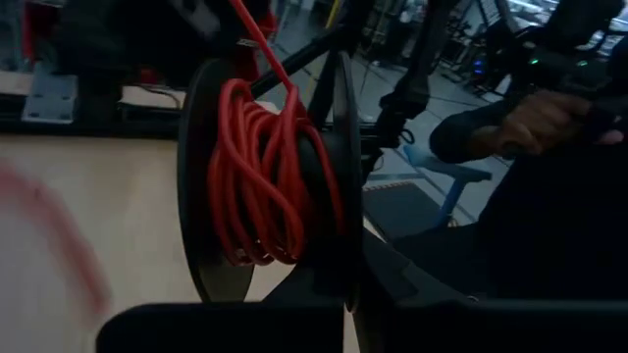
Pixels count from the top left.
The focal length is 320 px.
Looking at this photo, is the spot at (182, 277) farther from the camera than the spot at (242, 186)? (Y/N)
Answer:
Y
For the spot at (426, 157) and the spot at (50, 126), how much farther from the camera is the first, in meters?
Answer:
about 0.385 m
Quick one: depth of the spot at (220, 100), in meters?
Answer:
about 0.103 m
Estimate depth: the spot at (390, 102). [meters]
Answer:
about 0.749 m
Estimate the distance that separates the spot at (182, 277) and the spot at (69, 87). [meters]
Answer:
about 0.316 m
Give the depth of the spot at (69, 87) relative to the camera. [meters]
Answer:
about 0.426 m
